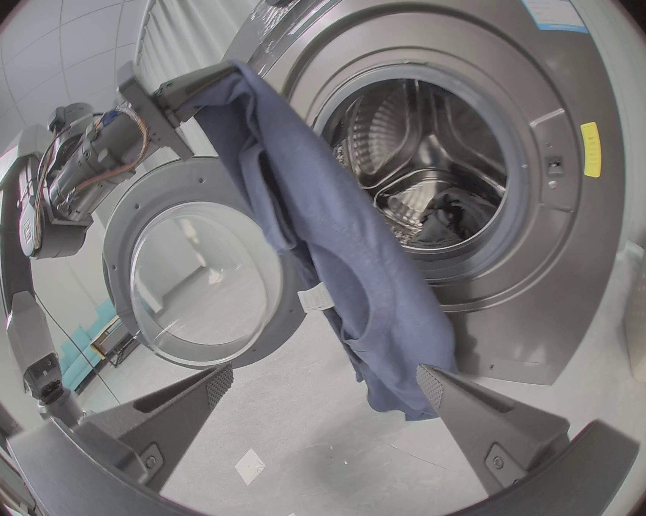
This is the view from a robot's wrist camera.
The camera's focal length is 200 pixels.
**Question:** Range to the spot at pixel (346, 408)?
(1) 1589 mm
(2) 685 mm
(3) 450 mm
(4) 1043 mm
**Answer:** 3

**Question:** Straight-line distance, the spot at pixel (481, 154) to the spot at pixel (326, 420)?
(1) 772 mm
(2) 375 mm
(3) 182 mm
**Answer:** 1

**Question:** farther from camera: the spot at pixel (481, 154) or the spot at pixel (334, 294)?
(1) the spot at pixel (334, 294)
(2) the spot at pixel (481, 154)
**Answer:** 2

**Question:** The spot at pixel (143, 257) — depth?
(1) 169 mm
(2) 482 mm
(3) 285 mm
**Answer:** 3

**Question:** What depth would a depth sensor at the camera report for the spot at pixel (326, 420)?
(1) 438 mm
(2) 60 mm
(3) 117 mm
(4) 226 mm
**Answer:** 1

